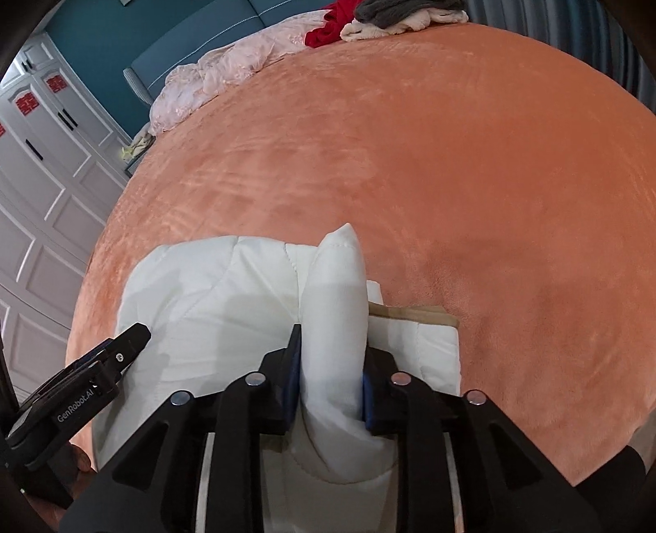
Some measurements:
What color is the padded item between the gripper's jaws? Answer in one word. White
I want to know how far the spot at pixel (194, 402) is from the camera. 2.5 inches.
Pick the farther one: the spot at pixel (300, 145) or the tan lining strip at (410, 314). The spot at pixel (300, 145).
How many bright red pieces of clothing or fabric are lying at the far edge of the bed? There is one bright red piece.
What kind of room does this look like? A bedroom
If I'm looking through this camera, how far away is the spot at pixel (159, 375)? 4.7 inches.
